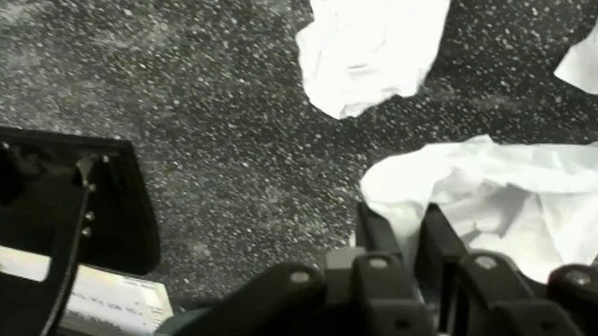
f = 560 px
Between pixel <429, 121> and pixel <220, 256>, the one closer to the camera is pixel <429, 121>.
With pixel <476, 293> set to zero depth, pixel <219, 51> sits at 267 millimeters.
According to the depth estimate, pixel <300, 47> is 344 millimeters from the camera.
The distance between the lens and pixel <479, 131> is 354 millimeters.
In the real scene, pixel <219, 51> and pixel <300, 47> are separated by 68 millimeters, point to point.
